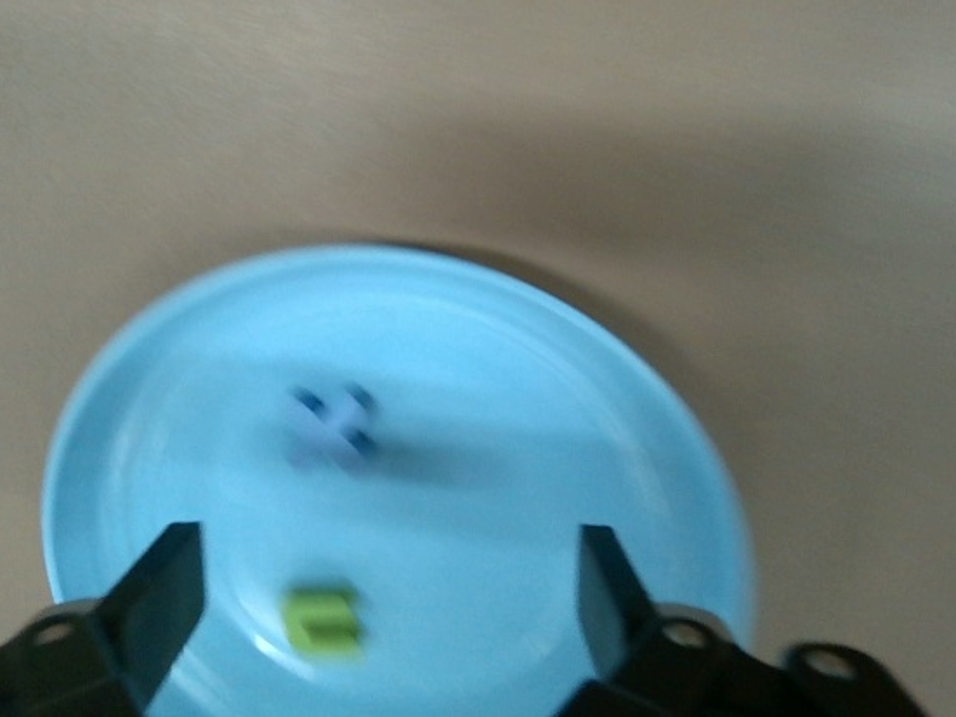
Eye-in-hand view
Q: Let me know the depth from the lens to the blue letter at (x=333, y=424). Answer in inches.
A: Its depth is about 7.8 inches.
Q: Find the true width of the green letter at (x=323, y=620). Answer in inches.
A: Looks like 1.0 inches.
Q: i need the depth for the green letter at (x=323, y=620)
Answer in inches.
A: Somewhere near 8.3 inches.
